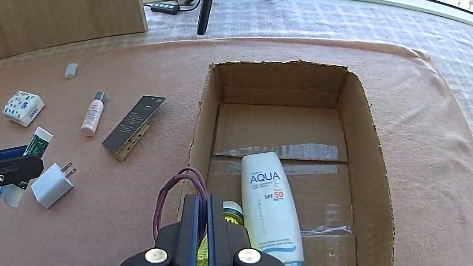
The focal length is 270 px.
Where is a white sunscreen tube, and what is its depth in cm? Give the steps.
Position in the image: (271, 204)
Edge pixels: (243, 221), (296, 209)
Size in pixels = √((296 − 243)² + (221 − 209)²) = 54 px
True size ≈ 4.7 cm
Distance = focal length × true size ÷ size in pixels = 270 × 4.7 ÷ 54 = 23.5 cm
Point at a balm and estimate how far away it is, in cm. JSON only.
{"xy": [38, 144], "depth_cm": 19.0}
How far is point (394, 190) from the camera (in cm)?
24.2
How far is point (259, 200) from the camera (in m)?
0.231
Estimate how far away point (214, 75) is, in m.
0.305
